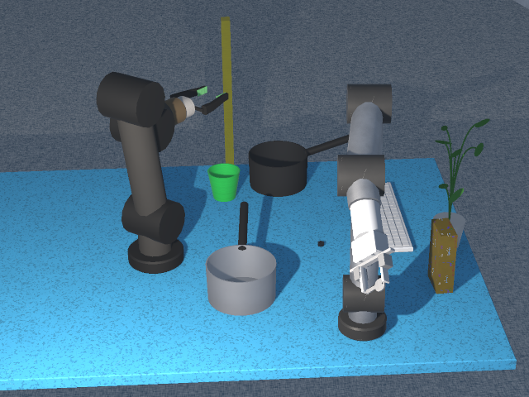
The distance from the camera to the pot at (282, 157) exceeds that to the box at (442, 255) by 0.61 m.
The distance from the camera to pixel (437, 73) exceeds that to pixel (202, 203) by 2.84 m.
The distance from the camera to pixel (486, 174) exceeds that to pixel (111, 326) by 2.33 m.
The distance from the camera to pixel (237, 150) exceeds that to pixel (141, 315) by 2.53 m.
